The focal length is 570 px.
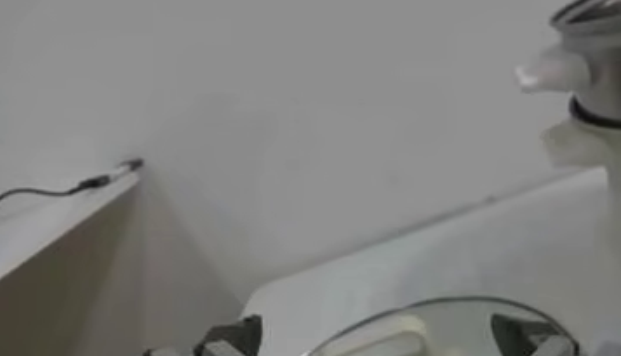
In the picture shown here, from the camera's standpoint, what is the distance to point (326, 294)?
0.665 metres

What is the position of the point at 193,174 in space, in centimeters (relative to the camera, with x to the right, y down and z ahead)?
(-15.3, -0.4, 76.7)

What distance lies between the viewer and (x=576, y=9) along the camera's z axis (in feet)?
1.538

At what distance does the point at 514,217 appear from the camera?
0.645 m

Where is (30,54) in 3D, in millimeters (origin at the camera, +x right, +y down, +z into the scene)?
(-356, -157, 753)

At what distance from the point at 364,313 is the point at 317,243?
0.200 m

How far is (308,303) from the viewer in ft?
2.166

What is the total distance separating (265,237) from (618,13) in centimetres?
49.7

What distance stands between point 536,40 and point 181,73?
0.434 meters

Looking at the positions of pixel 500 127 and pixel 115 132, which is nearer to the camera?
pixel 500 127

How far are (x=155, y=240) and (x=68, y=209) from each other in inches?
7.05

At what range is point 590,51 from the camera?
364 millimetres

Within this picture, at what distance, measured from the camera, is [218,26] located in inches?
27.88

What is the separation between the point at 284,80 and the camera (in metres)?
0.715

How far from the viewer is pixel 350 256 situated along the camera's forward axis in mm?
737

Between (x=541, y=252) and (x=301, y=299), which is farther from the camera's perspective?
(x=301, y=299)

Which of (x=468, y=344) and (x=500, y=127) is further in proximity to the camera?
(x=500, y=127)

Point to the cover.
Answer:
[395,337]
